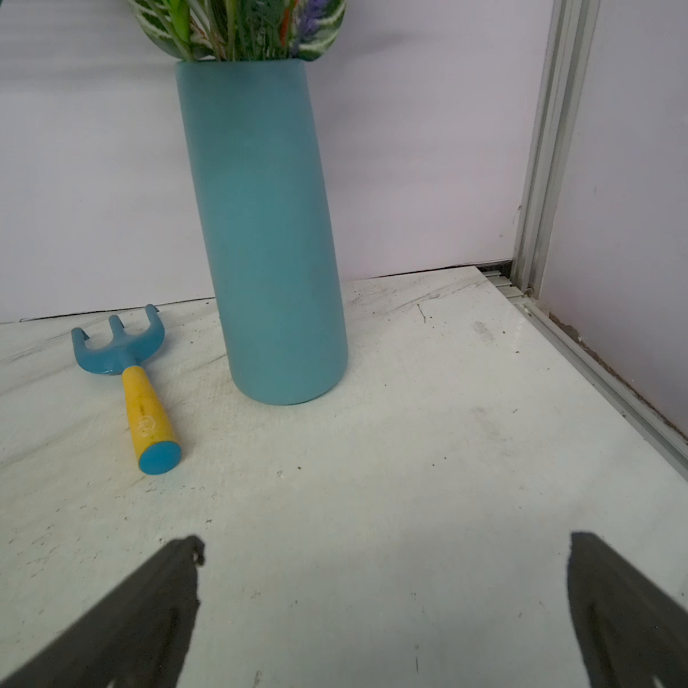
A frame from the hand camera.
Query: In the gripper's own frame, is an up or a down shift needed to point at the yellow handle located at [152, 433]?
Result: You'd move down.
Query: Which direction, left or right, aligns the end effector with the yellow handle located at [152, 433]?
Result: Easy: left.
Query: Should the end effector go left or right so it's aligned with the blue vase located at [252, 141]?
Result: The answer is left.
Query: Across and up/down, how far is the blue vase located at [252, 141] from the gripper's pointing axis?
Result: The gripper should go 0.071 m left and 0.082 m up.
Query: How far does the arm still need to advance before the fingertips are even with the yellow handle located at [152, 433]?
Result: The yellow handle located at [152, 433]: 0.137 m.
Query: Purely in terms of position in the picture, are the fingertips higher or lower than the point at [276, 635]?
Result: In the picture, the fingertips appear higher than the point at [276, 635].
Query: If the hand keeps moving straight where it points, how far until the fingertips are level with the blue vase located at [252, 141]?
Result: The blue vase located at [252, 141]: 0.172 m.
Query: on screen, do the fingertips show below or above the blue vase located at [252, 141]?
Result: In the shot, the fingertips are below the blue vase located at [252, 141].
